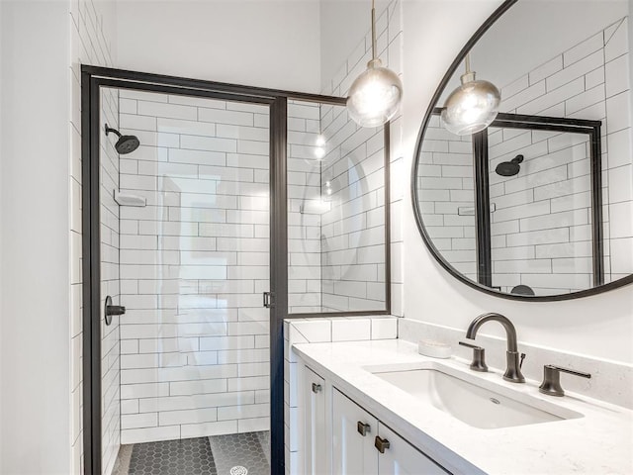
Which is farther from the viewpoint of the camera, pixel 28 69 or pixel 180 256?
pixel 180 256

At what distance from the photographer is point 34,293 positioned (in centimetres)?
146

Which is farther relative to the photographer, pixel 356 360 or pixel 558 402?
pixel 356 360

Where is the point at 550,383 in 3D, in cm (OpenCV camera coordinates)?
(58, 36, 108)

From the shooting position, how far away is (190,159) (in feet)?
6.38

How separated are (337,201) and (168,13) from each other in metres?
1.65

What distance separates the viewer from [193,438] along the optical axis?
1.90m

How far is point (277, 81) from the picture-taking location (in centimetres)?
283

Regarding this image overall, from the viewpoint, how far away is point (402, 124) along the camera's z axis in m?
1.94

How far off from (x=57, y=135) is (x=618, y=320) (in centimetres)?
175

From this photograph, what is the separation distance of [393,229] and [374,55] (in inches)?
30.8

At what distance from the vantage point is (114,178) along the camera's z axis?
184cm

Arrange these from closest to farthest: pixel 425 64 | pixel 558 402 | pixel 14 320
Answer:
1. pixel 558 402
2. pixel 14 320
3. pixel 425 64

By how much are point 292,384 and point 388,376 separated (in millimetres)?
513

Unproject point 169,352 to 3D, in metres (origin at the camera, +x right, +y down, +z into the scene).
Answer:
(-0.66, 0.52, 1.95)

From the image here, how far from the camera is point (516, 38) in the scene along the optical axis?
1.30m

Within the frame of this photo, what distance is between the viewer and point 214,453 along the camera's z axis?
1.89m

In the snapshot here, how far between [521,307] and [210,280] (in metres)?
1.28

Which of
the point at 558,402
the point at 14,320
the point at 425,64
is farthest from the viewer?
the point at 425,64

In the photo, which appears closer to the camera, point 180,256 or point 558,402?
point 558,402

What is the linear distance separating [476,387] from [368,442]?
0.37 metres

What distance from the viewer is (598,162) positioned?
41.0 inches

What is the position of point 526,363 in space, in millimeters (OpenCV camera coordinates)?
(591, 355, 1217)
